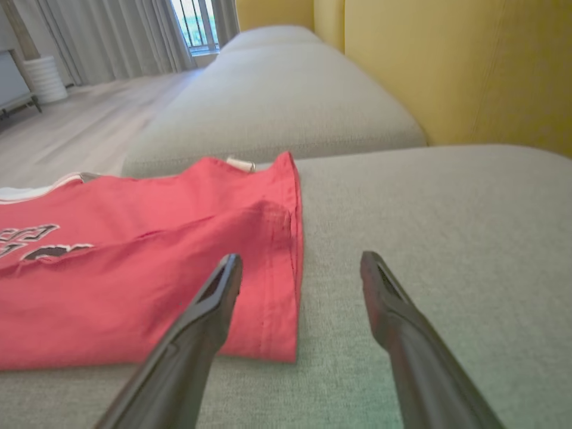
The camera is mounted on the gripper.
Q: Let me know whether point (157,305) is farther from the camera than 12 in. (yes/no)
A: No
Q: Determine whether point (388,161) is positioned farther from the camera than point (290,134). (yes/no)
A: No
Q: Work out how far point (108,255) is from point (157,305). Use inches.
A: 2.6
Q: When you look at this picture and think about how far things are from the camera, which would you say is nearer, point (477,377) or point (383,61)?
A: point (477,377)
Q: Depth-wise, point (33,50) or point (108,255): which comes first?
A: point (108,255)
